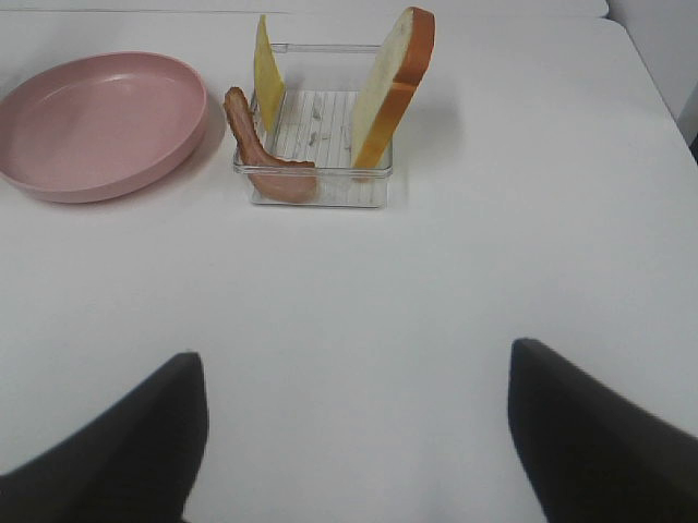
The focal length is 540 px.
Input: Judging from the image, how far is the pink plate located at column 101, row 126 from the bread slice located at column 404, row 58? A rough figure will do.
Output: Approx. 12 inches
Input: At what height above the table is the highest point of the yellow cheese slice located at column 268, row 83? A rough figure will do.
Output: Approx. 3 inches
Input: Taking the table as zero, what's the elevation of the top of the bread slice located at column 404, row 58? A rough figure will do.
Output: Approx. 5 inches
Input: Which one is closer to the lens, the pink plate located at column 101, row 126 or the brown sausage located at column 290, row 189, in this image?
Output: The brown sausage
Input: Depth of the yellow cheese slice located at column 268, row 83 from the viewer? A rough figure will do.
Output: Approx. 21 inches
